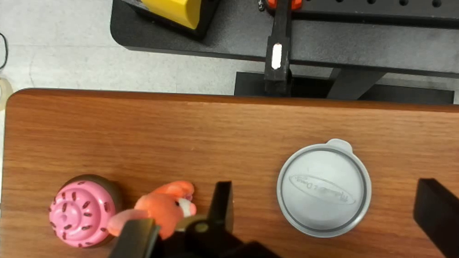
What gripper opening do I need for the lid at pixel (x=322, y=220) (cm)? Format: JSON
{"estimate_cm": 6.8}
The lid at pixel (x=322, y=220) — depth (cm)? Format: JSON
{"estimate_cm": 25.0}
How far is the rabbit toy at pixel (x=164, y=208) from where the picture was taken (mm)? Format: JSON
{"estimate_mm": 204}
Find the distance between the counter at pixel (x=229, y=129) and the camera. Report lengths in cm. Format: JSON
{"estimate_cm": 26.1}
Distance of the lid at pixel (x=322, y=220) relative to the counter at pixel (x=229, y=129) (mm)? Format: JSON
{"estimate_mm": 99}
